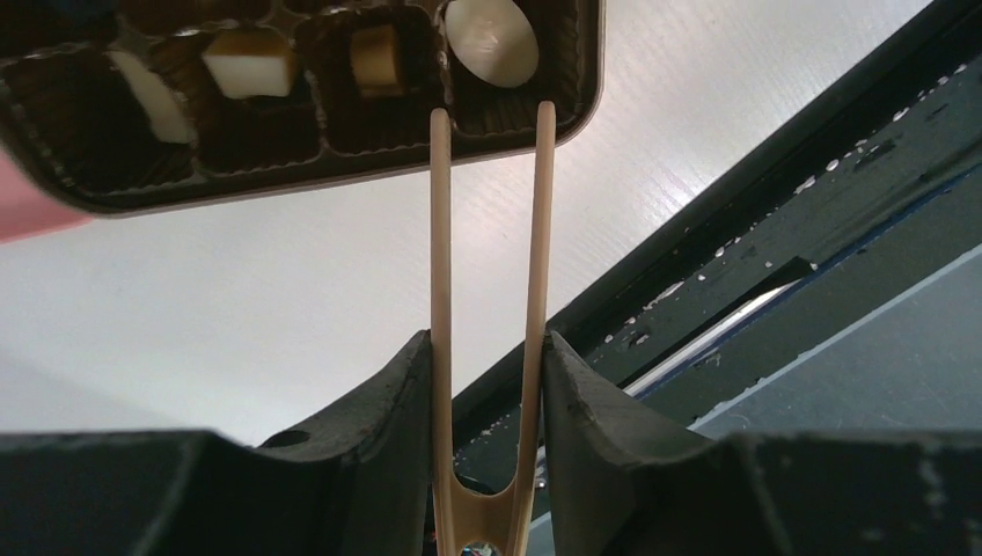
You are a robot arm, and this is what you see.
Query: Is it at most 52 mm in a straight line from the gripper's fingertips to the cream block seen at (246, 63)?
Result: Nope.
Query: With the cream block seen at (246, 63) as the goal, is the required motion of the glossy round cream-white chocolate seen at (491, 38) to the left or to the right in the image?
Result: Left.
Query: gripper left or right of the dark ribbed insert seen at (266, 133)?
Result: Right.
